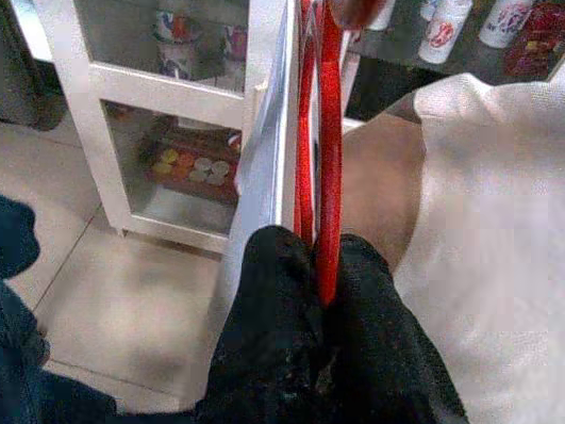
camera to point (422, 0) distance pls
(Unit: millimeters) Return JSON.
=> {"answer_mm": 592}
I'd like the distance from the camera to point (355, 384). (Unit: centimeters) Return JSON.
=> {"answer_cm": 6.1}
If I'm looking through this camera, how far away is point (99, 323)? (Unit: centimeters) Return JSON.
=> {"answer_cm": 85.5}
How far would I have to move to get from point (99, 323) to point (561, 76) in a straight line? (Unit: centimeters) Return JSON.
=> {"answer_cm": 86.8}
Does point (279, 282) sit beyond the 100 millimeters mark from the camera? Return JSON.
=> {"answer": false}
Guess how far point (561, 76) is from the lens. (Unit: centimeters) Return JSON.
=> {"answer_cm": 52.7}
